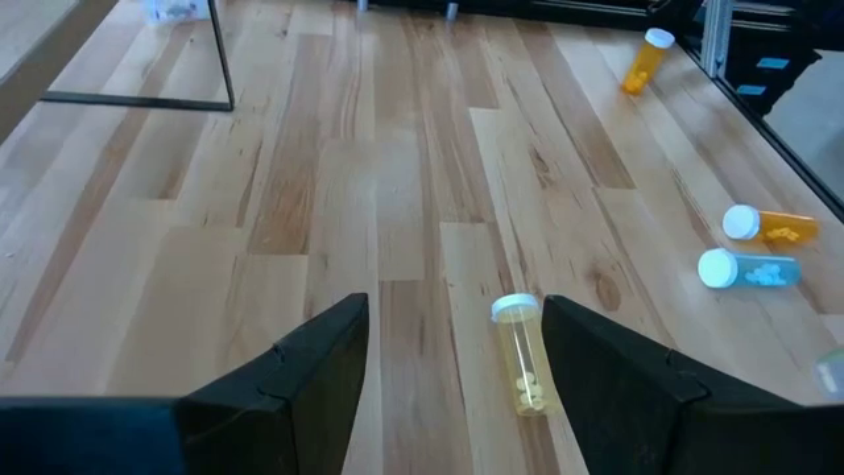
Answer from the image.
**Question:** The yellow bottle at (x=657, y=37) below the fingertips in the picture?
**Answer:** no

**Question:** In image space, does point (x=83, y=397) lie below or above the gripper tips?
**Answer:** below

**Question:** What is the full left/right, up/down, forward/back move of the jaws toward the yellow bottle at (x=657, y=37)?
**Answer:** right by 21.7 cm; up by 10.1 cm; forward by 36.3 cm

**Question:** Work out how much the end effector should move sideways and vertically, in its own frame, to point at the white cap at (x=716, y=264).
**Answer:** right by 19.0 cm; down by 5.9 cm

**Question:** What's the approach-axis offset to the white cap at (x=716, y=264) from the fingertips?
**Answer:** 17.3 cm

